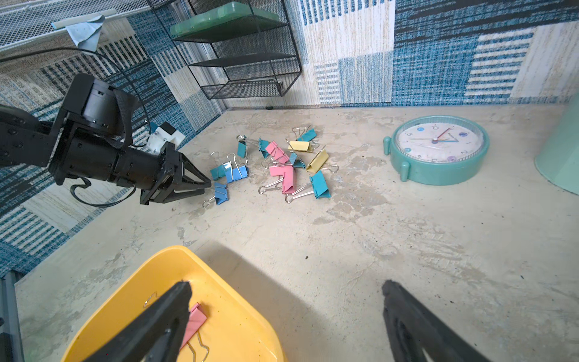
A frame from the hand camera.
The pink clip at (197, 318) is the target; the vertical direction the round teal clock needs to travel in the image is down.
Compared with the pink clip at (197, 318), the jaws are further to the right in the image.
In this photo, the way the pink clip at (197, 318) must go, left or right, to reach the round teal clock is right.
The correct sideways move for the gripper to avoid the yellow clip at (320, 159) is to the left.
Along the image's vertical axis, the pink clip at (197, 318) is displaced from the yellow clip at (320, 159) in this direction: down.
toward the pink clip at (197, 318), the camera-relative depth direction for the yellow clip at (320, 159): closer
